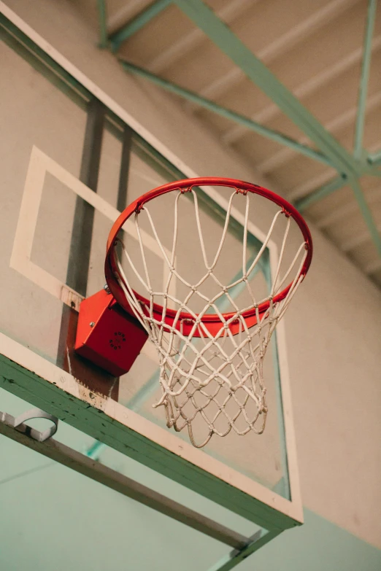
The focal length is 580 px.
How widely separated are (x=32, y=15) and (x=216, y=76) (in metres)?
1.52

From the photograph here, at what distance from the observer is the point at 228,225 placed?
8.97 ft

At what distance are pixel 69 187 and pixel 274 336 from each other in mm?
1147

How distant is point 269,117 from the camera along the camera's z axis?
4641mm

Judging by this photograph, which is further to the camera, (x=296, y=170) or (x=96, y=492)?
(x=296, y=170)

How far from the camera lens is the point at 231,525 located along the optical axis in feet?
10.9

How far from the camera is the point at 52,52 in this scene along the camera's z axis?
2.56m

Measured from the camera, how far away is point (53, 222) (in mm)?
2090

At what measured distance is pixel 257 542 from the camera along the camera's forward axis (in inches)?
91.0

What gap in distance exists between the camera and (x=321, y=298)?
4.80 metres

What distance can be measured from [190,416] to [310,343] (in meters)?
2.45

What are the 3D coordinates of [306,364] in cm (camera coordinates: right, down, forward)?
(84, 57, 417)

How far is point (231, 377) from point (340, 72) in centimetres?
292

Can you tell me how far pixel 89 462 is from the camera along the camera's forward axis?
2.10m

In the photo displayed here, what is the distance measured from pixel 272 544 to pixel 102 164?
2336 mm

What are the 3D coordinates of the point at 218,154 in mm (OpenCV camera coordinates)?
(225, -1050, 4609)

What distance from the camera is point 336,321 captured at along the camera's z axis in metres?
4.82

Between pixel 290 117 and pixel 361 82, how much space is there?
20.9 inches

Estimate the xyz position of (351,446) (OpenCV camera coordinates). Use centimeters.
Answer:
(114, 115, 409)

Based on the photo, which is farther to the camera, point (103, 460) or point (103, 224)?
point (103, 460)

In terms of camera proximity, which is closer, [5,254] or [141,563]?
[5,254]

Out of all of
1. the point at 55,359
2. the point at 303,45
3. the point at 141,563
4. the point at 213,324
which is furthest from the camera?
the point at 303,45

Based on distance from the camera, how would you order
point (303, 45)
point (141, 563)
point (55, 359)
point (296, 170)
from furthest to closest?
point (296, 170) → point (303, 45) → point (141, 563) → point (55, 359)
